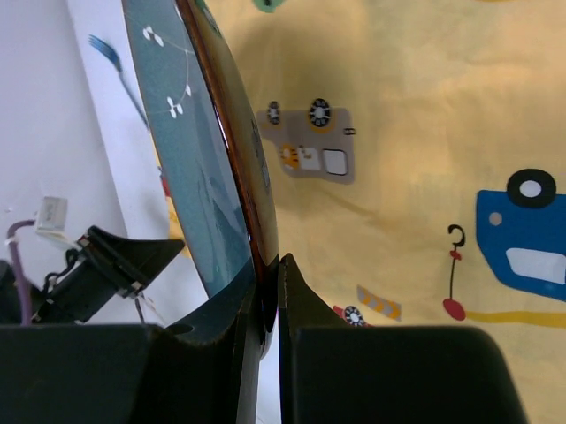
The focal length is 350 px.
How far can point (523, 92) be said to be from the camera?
0.478ft

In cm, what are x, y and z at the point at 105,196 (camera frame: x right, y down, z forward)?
(-36.6, -3.7, 71.1)

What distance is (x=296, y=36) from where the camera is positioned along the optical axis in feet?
0.756

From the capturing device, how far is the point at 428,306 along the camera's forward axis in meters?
0.216

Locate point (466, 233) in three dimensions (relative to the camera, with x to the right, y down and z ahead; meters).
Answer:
(0.096, 0.010, 0.182)

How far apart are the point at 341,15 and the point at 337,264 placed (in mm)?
168

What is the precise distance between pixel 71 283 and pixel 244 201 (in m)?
0.381

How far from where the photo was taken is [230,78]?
114mm

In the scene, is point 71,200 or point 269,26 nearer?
point 269,26

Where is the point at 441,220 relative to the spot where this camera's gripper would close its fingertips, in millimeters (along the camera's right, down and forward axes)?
(92, -16, 42)

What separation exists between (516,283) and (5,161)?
740 mm

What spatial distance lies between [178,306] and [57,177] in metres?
0.333

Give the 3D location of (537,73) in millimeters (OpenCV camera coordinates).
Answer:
(103, -57, 141)

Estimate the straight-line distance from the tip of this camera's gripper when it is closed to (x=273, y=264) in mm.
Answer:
25

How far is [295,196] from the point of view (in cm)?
28.1

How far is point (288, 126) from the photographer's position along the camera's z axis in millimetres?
260

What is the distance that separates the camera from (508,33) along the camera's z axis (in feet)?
0.470

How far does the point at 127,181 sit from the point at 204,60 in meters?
0.575

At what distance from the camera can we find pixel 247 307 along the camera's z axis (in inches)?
3.45

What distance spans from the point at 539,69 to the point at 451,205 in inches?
2.81

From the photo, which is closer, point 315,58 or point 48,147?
point 315,58

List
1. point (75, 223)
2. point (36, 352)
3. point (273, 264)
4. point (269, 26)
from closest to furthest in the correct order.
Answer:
1. point (36, 352)
2. point (273, 264)
3. point (269, 26)
4. point (75, 223)

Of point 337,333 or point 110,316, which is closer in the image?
point 337,333

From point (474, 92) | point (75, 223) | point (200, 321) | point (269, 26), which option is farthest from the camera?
point (75, 223)

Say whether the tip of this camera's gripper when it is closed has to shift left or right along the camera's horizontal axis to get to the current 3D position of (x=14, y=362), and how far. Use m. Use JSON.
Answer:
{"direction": "left", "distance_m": 0.020}

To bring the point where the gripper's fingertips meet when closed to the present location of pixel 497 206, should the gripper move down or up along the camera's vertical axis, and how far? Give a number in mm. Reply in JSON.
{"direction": "up", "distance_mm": 23}

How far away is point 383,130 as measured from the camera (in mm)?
202
